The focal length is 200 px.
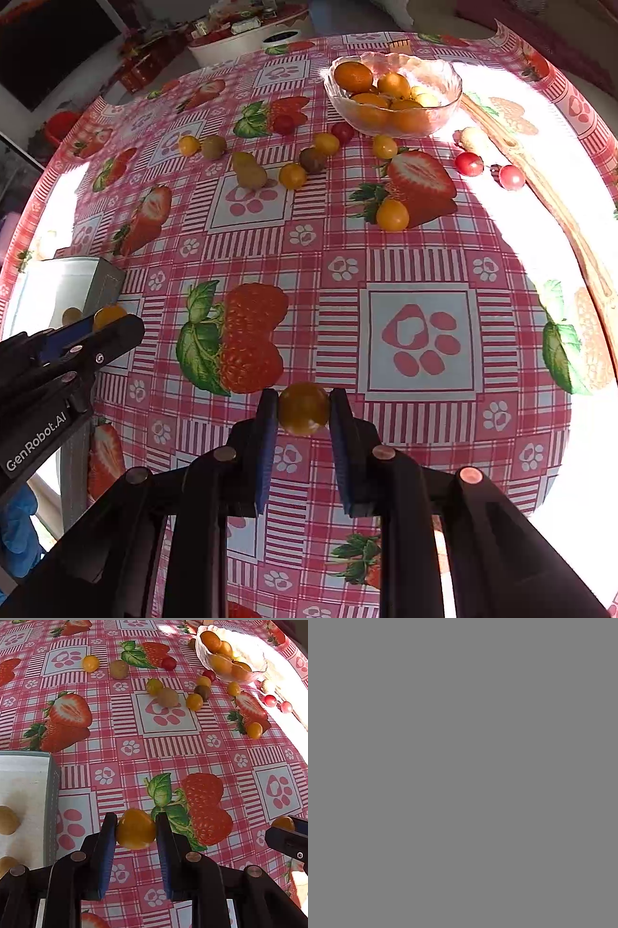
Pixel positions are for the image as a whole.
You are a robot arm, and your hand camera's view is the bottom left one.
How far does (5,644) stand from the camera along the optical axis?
252 mm

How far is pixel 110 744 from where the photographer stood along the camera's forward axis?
8.02 inches

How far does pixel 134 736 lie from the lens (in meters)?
0.212

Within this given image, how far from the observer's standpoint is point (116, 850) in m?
0.166

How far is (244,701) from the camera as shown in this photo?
0.266 m

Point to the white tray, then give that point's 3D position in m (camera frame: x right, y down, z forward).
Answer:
(3, 768), at (-0.155, -0.004, 0.167)

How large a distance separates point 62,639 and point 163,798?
1.032ft

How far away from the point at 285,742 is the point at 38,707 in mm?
342

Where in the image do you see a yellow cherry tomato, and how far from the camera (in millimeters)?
(135, 828), 108 millimeters

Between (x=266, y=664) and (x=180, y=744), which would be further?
(x=266, y=664)

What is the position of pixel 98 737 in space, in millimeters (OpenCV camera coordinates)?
(-58, -39, 205)

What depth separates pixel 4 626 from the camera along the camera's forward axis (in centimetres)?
27.6

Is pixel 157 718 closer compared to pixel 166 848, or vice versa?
pixel 166 848

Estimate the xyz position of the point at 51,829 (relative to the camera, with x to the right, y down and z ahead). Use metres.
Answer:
(-0.082, 0.046, 0.144)

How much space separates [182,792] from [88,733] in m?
0.116

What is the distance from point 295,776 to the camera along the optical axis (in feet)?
0.756

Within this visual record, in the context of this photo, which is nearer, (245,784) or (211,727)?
(245,784)

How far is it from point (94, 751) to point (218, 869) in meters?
0.165

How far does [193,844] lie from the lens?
17.8 cm
